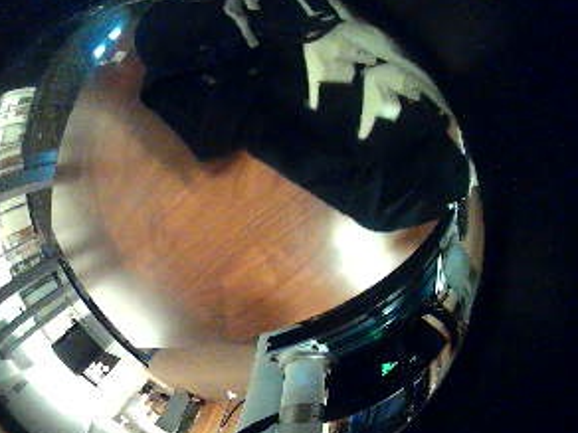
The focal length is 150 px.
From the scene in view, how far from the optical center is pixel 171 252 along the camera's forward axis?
141 millimetres

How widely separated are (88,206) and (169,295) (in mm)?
243

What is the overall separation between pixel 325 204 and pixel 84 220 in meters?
0.425

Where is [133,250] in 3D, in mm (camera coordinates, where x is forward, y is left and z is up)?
(132, 223, -47)

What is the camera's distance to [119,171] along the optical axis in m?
0.107

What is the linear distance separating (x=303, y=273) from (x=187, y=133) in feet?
0.630

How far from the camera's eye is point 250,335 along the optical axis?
18.4 centimetres

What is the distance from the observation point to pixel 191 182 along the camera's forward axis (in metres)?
0.129

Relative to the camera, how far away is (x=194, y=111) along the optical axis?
10.6 cm

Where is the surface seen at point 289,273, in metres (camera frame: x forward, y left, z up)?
(0.164, -0.004, -0.063)

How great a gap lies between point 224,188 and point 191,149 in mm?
54

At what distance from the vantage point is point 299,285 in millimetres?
169

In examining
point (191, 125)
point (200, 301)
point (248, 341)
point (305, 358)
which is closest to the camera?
point (191, 125)

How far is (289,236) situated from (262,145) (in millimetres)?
89

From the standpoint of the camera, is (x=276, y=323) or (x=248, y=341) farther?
(x=248, y=341)

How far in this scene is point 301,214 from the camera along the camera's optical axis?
15.1 centimetres

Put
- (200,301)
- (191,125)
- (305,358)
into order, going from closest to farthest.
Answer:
(191,125), (200,301), (305,358)

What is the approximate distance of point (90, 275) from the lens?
0.120 meters

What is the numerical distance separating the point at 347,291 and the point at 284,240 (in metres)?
0.107

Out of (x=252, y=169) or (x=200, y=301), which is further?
(x=200, y=301)

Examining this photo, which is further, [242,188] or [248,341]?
[248,341]

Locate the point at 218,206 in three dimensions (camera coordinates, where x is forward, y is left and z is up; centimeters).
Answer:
(13.8, 6.9, 1.1)

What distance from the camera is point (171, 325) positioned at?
170 millimetres
